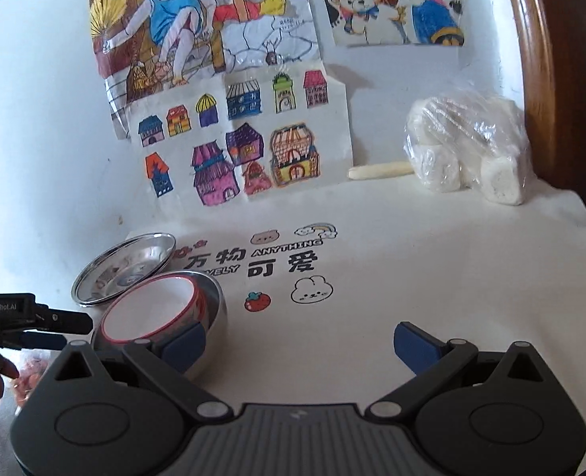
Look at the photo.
distance camera to point column 94, row 233:
534 mm.
farther from lens, point column 483, row 342 or the printed cloth near column 375, row 294:
The printed cloth near column 375, row 294.
sensor-to-point column 139, row 114 distance:
433 mm.
viewer distance to point column 453, row 26:
380 mm.
point column 356, row 346/point column 369, row 98 closer to camera:
Point column 356, row 346.
